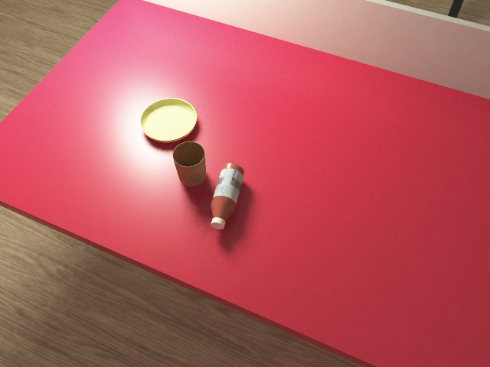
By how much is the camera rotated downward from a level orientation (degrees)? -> 56
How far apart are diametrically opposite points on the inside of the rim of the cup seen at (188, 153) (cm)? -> 7.3
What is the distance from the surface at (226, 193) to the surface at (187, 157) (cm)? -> 15.9
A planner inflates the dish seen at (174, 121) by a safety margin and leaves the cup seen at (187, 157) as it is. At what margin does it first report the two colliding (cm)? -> 7.2
